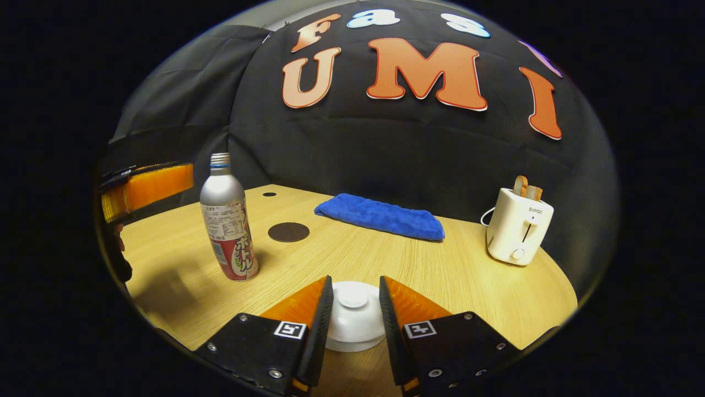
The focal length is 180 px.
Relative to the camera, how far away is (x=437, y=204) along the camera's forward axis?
517 mm

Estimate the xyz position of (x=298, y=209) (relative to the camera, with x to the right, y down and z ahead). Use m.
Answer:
(-0.174, 0.023, 0.526)

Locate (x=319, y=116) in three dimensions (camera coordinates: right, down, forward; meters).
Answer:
(-0.131, -0.369, 0.579)

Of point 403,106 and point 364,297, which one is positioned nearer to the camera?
point 364,297

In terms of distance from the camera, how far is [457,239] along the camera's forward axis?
0.39 meters

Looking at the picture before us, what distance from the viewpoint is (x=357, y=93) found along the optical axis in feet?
1.61

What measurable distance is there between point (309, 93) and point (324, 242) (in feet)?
2.07

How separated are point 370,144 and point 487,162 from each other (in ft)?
1.22

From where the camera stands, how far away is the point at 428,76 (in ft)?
1.19

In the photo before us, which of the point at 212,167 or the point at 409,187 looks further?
the point at 409,187

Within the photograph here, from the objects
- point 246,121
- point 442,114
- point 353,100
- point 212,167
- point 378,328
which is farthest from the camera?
point 246,121

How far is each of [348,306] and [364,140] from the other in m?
0.54

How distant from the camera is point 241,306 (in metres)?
0.16

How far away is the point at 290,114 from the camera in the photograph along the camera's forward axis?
631mm

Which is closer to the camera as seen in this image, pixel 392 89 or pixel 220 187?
pixel 220 187

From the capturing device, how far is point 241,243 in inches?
7.67

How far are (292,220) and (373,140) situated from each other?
0.37 metres

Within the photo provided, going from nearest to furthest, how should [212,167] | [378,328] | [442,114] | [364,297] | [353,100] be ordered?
[378,328] → [364,297] → [212,167] → [442,114] → [353,100]

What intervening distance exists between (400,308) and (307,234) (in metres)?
0.32

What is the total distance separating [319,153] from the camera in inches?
25.05

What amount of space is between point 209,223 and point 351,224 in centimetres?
34.2

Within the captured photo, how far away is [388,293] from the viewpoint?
117 millimetres

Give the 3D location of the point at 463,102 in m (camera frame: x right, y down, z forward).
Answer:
(0.307, -0.320, 0.350)
